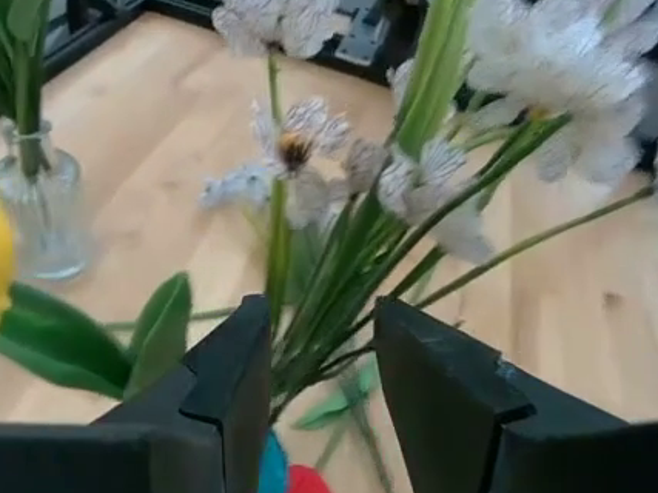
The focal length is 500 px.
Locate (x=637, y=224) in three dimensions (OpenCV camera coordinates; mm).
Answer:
(358, -26, 621)

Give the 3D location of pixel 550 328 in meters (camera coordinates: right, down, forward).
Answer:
(0.199, 0.074, 0.474)

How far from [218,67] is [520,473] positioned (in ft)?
2.159

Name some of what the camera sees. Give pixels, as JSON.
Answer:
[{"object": "glass vase", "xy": [42, 211]}]

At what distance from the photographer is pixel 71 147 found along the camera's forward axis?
1.567ft

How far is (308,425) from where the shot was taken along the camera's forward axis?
13.92 inches

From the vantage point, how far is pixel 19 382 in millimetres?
318

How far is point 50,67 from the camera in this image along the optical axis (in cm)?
54.1

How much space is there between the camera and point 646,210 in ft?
2.115

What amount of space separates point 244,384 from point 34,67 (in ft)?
0.916

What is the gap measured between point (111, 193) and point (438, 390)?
0.440 meters

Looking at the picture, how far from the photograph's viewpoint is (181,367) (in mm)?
72

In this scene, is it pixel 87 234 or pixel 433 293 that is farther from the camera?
pixel 433 293

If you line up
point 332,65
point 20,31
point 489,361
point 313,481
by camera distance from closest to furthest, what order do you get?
point 489,361 < point 20,31 < point 313,481 < point 332,65

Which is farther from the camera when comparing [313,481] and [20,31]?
[313,481]

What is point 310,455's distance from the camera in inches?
13.39

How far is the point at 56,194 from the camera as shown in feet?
1.071

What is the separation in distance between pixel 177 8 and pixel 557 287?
611 mm
